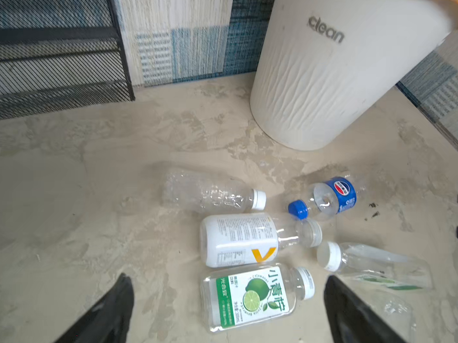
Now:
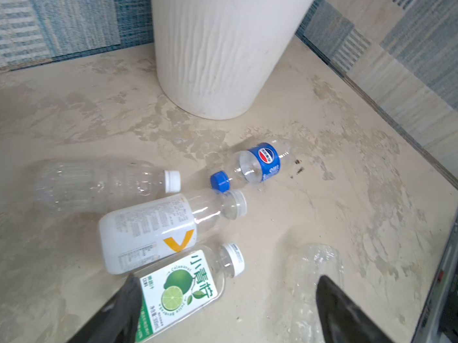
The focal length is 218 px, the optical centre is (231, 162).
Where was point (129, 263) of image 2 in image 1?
[223, 261]
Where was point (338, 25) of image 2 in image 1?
[437, 69]
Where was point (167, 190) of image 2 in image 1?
[253, 207]
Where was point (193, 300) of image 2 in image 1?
[268, 308]
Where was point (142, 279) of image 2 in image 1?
[229, 276]
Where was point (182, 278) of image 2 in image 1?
[260, 286]
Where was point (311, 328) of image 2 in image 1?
out of view
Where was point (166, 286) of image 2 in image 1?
[247, 289]
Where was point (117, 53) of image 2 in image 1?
[220, 80]
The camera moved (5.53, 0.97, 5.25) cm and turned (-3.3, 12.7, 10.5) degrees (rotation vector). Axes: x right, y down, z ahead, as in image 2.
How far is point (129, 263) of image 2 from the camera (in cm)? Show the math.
Same point in image 1: (223, 261)
Lens distortion: small, but non-square pixels can throw off triangulation
Depth by eye ≈ 23.5 cm
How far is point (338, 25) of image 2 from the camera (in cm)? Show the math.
Same point in image 1: (437, 69)
Lens distortion: small, but non-square pixels can throw off triangulation
Depth by eye ≈ 67.4 cm
